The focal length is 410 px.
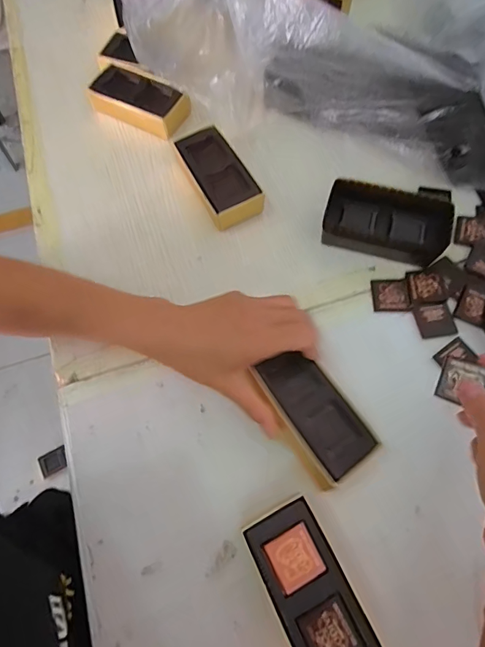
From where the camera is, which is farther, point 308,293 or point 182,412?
point 308,293

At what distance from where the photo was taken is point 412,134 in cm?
41.3

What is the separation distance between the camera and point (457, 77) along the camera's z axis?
0.35m

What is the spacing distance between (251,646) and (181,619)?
54 millimetres

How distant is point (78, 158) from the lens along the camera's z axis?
1.589 ft

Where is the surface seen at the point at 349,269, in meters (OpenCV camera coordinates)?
(0.108, -0.056, 0.420)

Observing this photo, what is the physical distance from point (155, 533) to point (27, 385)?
104.4cm

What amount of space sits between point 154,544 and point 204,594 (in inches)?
2.06

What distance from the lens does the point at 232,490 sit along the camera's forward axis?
1.159 feet

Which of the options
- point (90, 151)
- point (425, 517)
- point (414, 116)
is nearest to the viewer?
point (425, 517)

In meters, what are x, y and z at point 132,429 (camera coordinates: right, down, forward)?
(-0.097, 0.092, 0.368)

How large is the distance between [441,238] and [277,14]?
0.855 feet

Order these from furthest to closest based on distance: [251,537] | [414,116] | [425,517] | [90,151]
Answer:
[90,151], [414,116], [425,517], [251,537]

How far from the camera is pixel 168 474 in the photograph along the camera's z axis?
0.36 m

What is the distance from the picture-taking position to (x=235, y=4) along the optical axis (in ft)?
1.23

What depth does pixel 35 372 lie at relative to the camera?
1.22 metres

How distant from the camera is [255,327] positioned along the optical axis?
325 millimetres

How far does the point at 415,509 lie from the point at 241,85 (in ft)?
1.46

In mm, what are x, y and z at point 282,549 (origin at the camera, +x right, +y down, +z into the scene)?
(28, 160, 309)

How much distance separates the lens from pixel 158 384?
1.243 ft

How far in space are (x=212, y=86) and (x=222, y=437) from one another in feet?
1.22

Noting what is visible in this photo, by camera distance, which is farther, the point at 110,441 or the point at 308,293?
the point at 308,293
